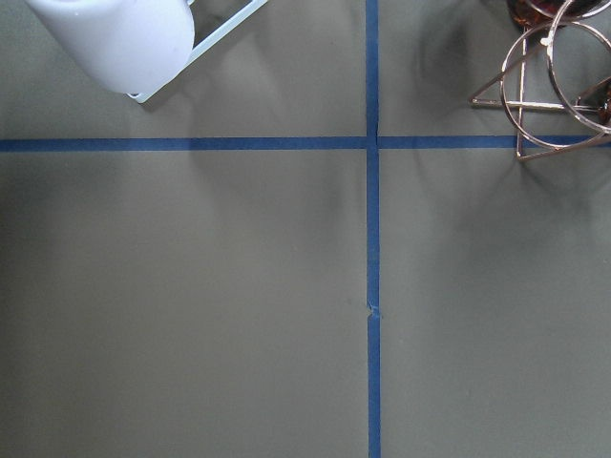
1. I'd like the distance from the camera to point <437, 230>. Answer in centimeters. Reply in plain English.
Seen from the camera, point <437, 230> lies at a depth of 35.8 cm.
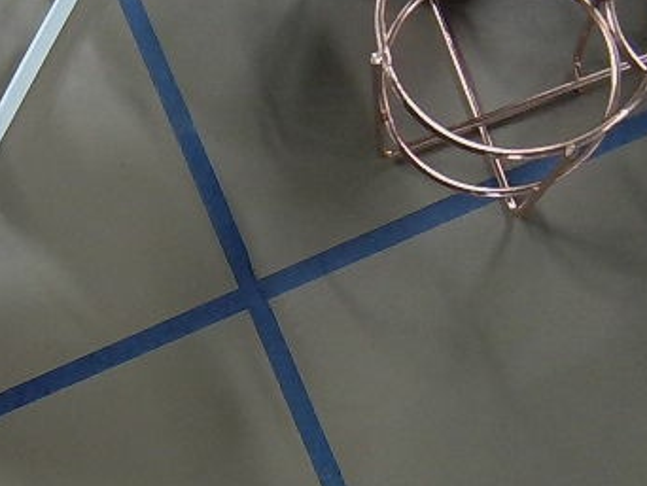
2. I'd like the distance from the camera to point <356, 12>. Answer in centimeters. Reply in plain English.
Seen from the camera, point <356, 12> lies at a depth of 40.3 cm.
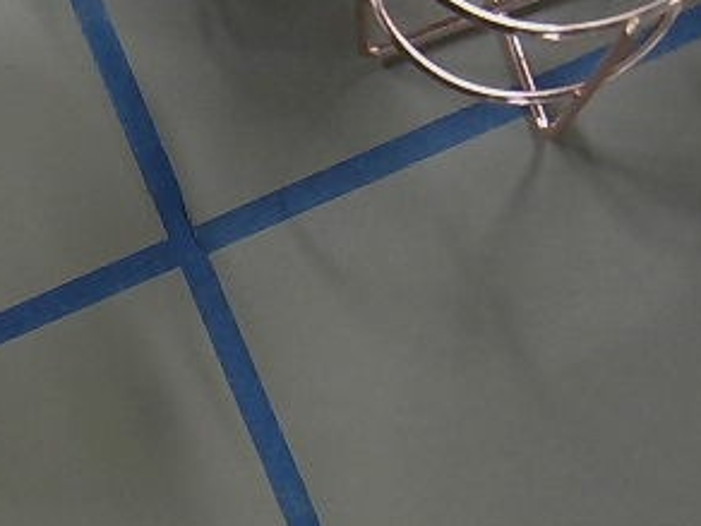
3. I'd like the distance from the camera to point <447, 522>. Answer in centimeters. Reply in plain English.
Seen from the camera, point <447, 522> lies at a depth of 34.9 cm.
